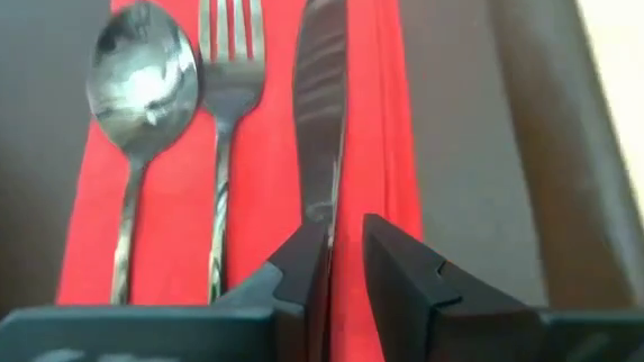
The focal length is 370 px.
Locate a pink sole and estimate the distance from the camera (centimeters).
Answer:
not in frame
Locate a spoon and estimate the distance from the camera (centimeters).
Answer:
(139, 73), 12.6 centimeters
At what distance from the camera does the fork appear?
Answer:
13.1 centimeters
Where in the image do you see a knife, and how far from the camera (in centimeters)?
Answer:
(320, 118), 12.5 centimeters
